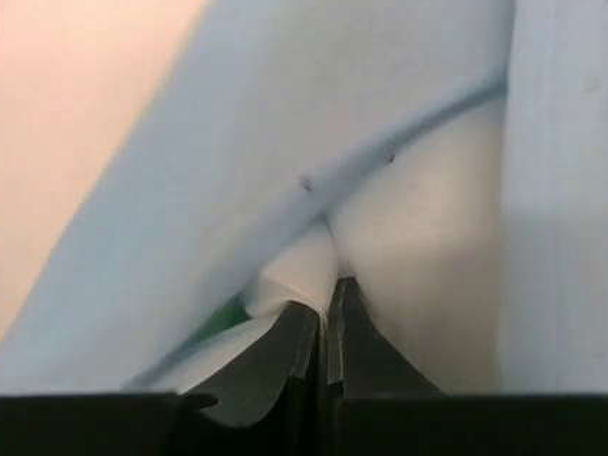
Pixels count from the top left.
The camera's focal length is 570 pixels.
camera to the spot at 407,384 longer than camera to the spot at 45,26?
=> nope
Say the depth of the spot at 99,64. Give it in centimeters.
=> 37.7
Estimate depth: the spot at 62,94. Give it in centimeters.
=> 38.6
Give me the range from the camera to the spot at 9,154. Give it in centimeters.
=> 39.8
